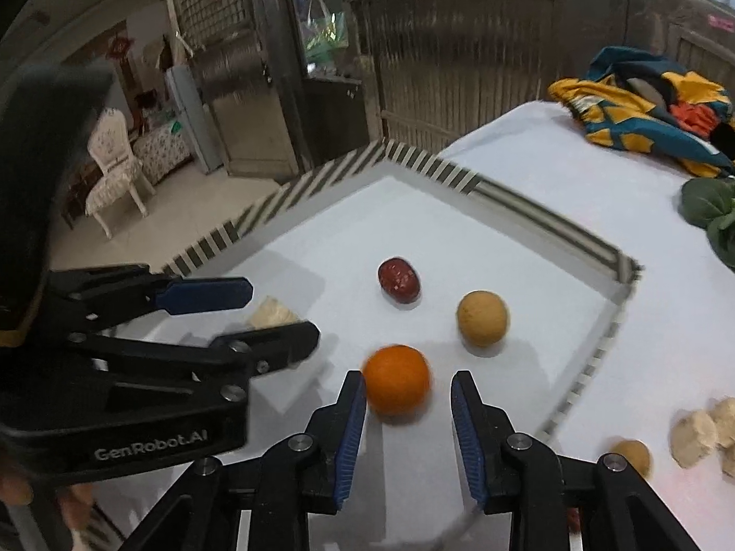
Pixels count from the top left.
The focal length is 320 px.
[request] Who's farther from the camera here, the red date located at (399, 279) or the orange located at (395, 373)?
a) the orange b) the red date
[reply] b
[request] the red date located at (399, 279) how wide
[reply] 1.9 cm
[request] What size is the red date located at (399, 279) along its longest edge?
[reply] 2.7 cm
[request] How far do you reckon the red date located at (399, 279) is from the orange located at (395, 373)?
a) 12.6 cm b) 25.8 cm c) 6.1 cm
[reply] c
